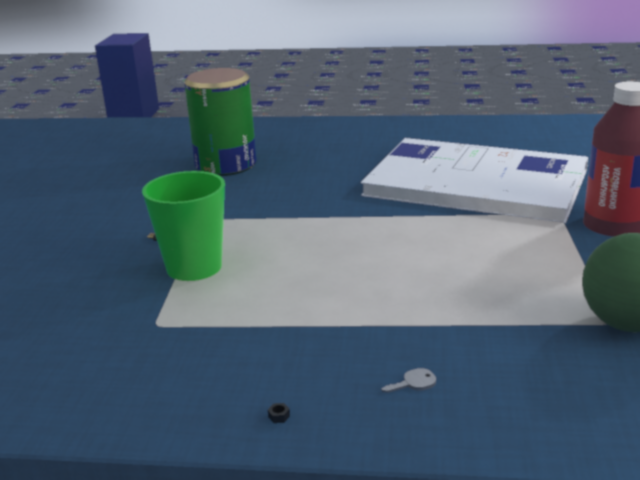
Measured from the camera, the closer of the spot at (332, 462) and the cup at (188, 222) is the spot at (332, 462).
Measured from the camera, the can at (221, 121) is 90 centimeters away.
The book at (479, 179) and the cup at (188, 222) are 33 centimeters apart.
